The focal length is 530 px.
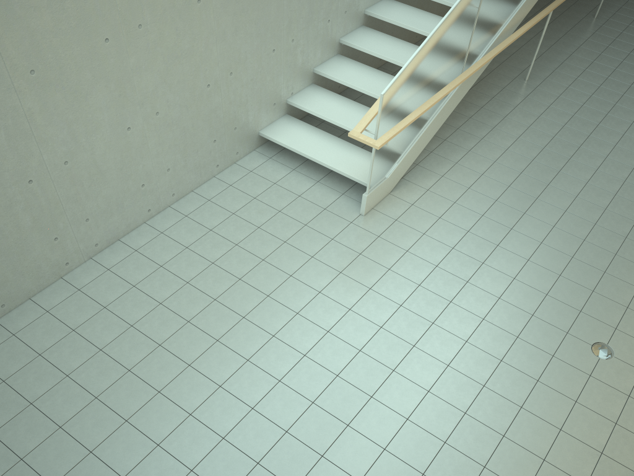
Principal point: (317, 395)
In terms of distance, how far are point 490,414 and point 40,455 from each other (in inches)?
129

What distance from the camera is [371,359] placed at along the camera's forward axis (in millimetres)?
4252

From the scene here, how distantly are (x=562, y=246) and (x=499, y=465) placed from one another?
104 inches

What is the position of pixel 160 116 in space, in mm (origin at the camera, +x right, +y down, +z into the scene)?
(-1354, -2402, 4537)

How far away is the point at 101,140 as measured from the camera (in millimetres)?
4188

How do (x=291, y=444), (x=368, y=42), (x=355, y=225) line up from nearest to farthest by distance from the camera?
1. (x=291, y=444)
2. (x=355, y=225)
3. (x=368, y=42)

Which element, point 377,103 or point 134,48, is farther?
point 377,103

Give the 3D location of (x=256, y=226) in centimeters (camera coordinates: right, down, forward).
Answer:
(-59, -163, 509)

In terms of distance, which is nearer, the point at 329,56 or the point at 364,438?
the point at 364,438

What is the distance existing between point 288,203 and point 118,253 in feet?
5.67

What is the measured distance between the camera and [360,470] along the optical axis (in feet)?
12.1

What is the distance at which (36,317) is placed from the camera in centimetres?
431

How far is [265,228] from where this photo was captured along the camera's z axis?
508 cm

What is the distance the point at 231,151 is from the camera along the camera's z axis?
18.1 ft

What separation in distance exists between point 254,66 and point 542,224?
10.7ft

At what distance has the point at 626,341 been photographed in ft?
14.8

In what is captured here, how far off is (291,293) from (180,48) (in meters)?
2.18

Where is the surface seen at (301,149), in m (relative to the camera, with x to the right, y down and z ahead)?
(-0.17, -2.59, 5.55)

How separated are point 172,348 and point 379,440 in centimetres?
179

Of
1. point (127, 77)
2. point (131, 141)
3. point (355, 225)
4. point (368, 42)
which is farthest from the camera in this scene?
point (368, 42)

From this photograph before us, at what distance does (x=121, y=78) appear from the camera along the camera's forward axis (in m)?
4.05

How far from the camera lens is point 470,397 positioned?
410 cm

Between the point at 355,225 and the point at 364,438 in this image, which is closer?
the point at 364,438
